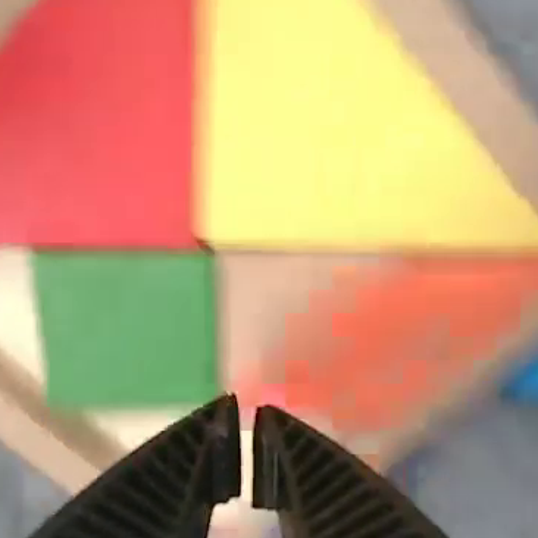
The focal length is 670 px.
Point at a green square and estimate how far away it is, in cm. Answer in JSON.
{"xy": [127, 316], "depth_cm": 13.0}
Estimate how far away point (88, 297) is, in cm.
12.9
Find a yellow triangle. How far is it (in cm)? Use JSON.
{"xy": [335, 150], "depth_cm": 12.0}
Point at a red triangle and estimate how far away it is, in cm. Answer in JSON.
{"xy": [61, 144], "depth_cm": 12.2}
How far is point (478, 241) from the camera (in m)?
0.126
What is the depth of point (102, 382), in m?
0.135
